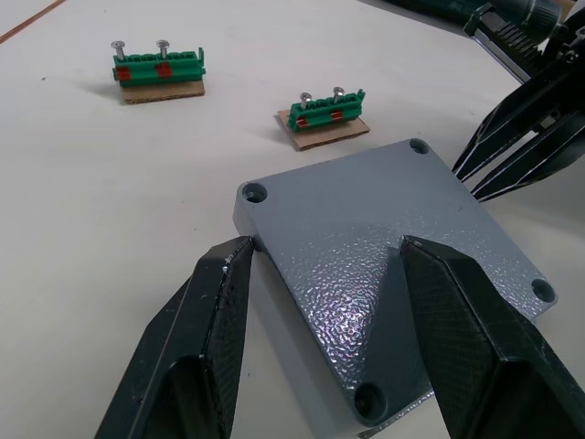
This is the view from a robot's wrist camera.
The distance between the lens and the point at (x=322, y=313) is 87 millimeters.
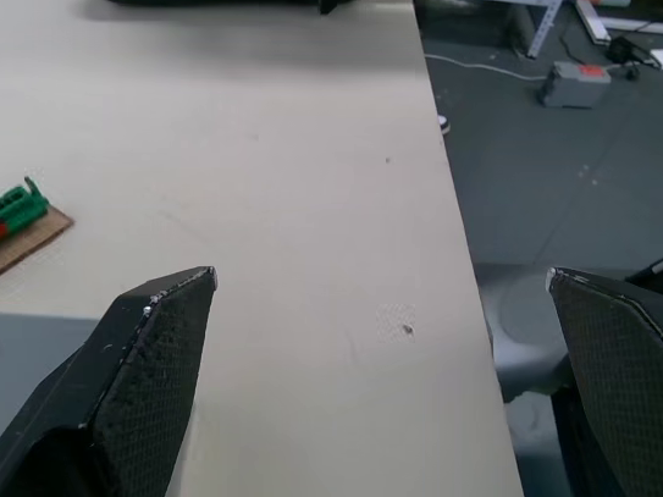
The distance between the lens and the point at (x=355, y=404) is 173 millimeters.
